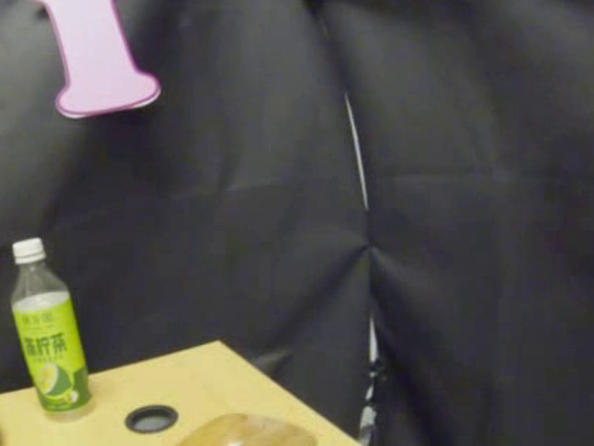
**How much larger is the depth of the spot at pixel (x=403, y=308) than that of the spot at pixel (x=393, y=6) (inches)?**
6.8

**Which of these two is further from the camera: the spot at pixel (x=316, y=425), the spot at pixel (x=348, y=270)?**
spot at pixel (x=348, y=270)

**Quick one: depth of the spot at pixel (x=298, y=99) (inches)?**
33.1

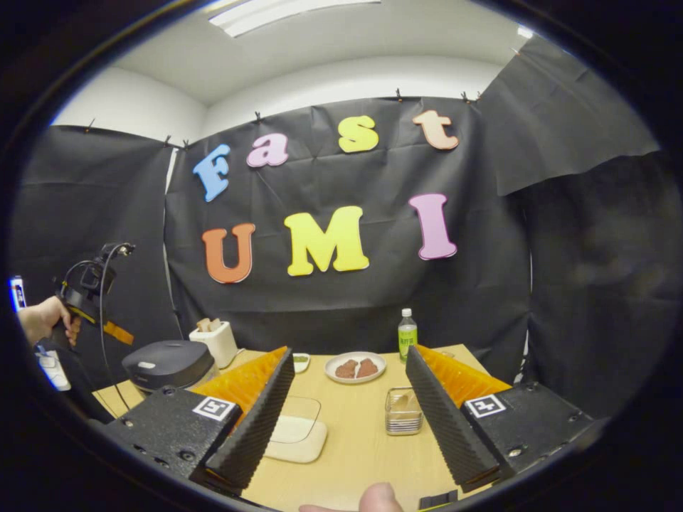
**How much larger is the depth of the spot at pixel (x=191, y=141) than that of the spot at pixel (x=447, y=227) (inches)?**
9.1

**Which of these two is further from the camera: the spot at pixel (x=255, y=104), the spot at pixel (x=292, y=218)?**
spot at pixel (x=255, y=104)

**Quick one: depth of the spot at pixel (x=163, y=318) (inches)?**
32.8

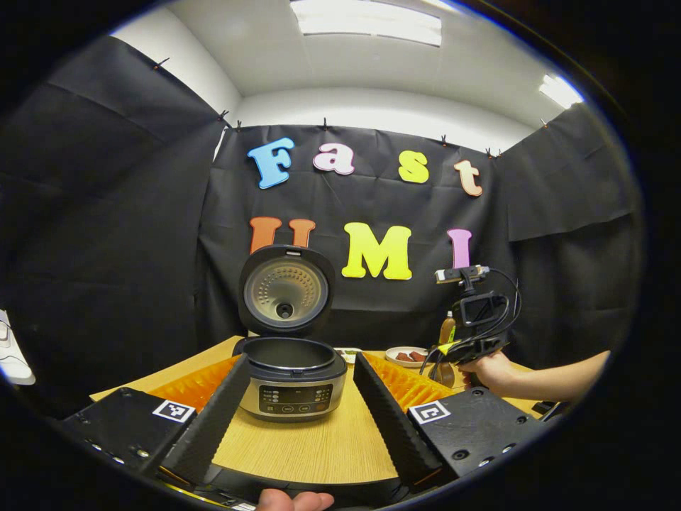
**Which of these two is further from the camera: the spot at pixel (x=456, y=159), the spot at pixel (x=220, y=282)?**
spot at pixel (x=456, y=159)

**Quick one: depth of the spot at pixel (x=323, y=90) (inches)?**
65.7

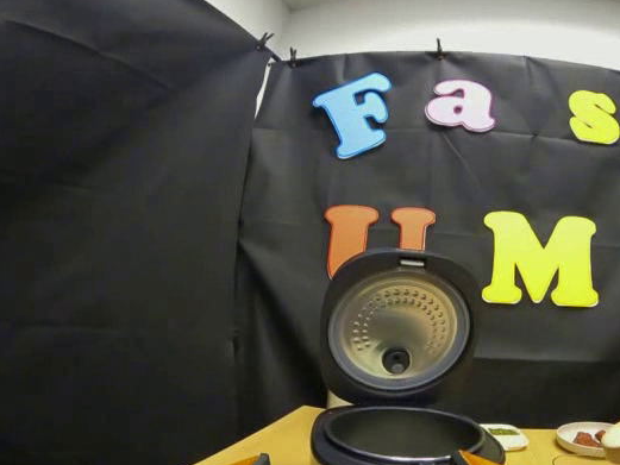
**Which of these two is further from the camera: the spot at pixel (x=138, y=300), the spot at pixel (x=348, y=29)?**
spot at pixel (x=348, y=29)

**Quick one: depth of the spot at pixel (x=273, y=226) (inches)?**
43.8

